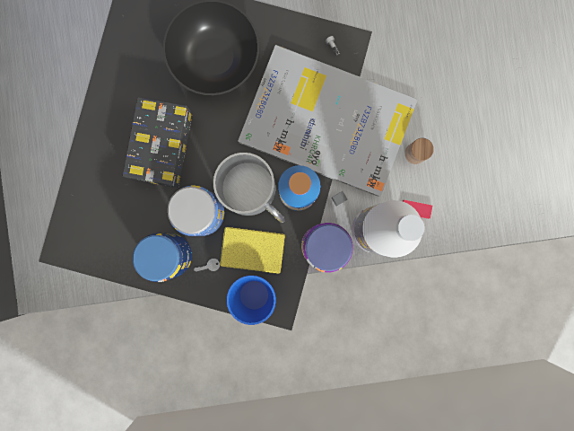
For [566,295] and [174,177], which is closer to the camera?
[174,177]

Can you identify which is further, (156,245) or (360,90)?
(360,90)

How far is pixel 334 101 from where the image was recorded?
99.7 cm

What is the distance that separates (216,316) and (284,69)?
2.762 feet

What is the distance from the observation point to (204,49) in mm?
1013

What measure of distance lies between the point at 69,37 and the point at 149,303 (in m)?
0.822

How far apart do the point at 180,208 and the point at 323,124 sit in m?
0.274

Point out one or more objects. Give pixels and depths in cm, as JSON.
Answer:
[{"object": "sponge", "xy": [252, 250], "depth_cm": 97.0}, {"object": "jar", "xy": [327, 247], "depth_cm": 85.3}]

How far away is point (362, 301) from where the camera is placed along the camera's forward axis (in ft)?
5.403

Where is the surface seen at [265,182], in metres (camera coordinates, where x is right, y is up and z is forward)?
(-0.036, 0.053, 1.006)

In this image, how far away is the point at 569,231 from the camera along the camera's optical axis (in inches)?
39.69

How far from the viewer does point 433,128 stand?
39.92 inches

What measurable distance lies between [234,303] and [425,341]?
0.847 m

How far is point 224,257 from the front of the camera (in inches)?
38.16

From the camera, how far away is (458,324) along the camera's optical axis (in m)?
1.644

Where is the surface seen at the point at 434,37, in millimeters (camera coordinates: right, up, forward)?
(244, 294, 1019)

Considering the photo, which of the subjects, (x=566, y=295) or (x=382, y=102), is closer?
(x=382, y=102)

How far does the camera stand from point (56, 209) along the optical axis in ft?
3.313
